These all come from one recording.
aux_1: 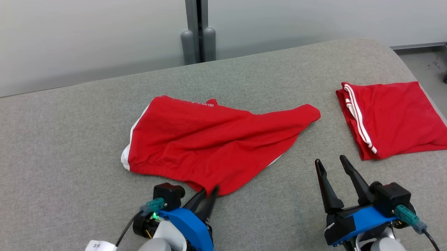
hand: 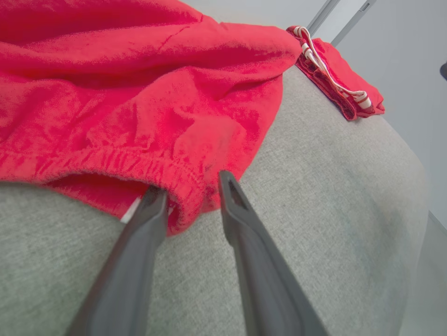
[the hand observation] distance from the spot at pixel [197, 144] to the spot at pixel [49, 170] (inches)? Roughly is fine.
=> 3
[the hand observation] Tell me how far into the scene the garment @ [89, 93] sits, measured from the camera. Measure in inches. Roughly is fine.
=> 5
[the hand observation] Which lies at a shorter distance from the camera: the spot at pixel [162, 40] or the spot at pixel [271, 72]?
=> spot at pixel [162, 40]
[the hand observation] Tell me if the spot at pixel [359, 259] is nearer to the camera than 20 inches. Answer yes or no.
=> yes
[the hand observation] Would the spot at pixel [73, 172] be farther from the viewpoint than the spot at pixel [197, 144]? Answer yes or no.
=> no
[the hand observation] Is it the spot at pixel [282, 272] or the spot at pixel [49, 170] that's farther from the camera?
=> spot at pixel [49, 170]
